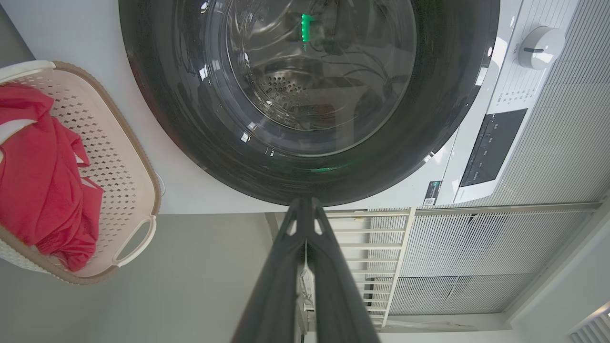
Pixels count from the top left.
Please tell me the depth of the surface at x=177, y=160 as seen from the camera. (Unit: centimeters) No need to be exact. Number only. 45
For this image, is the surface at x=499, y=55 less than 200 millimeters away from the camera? No.
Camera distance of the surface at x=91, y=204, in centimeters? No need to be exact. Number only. 36
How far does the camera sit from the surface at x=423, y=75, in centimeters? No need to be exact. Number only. 32
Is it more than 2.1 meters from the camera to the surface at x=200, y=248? No.
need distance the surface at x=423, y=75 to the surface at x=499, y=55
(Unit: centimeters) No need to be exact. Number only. 12
